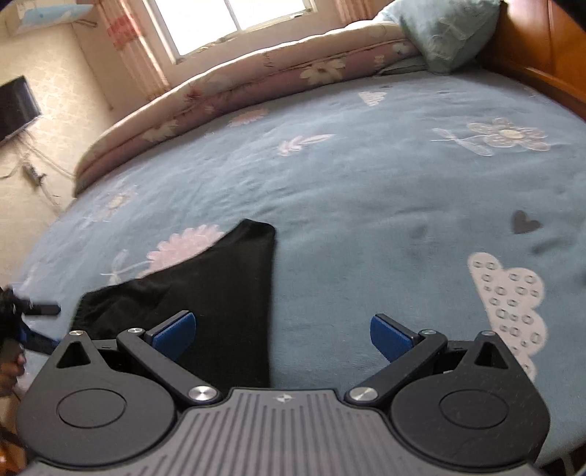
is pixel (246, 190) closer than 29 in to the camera yes
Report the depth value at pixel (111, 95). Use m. 1.978
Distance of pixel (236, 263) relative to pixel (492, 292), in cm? 25.1
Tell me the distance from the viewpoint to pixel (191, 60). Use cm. 201.3
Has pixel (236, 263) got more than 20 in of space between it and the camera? no
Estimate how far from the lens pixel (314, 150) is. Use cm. 45.2
